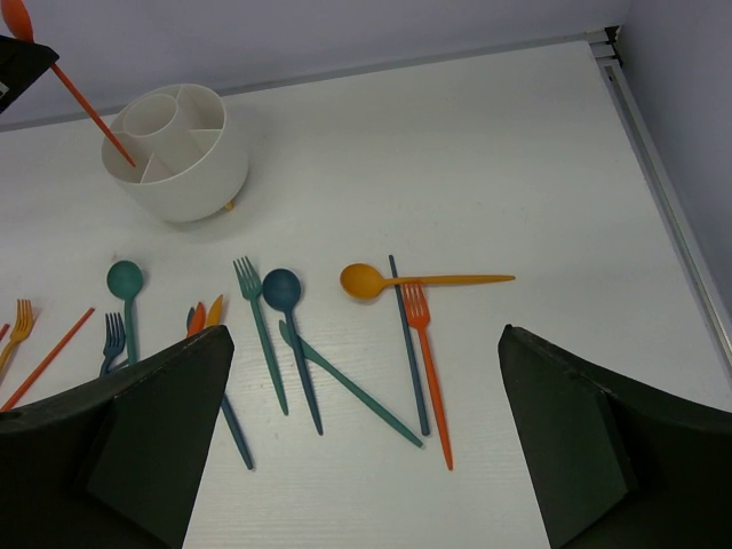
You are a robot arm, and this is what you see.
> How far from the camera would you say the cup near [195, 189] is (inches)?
About 19.0 inches from the camera.
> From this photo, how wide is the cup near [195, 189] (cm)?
13.5 centimetres
